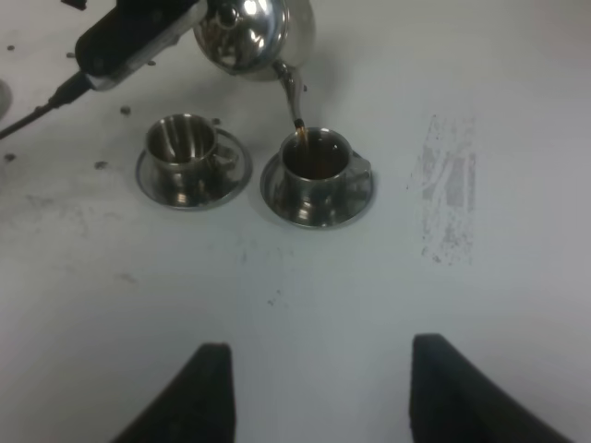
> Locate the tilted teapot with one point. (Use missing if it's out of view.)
254,31
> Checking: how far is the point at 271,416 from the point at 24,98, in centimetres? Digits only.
38.6
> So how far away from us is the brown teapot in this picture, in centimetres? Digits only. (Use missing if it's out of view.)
missing
